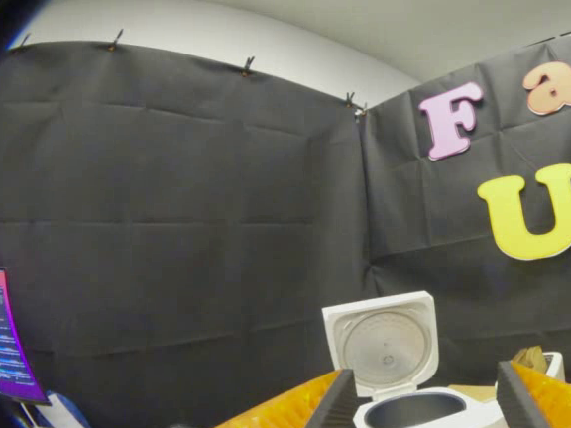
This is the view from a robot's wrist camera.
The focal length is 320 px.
Question: Camera-wise, pixel 270,211 or pixel 473,53, which is closer?
A. pixel 270,211
B. pixel 473,53
Answer: A. pixel 270,211

Question: the depth at pixel 526,219?
A. 1.41 meters
B. 0.83 meters
Answer: B. 0.83 meters

Question: Which is nearer to the camera, would you say: pixel 300,47 or pixel 432,229?
A. pixel 300,47
B. pixel 432,229
Answer: B. pixel 432,229

Question: Give me the depth of pixel 288,243.
A. 2.04 meters
B. 1.27 meters
C. 0.79 meters
D. 3.26 meters
Answer: B. 1.27 meters

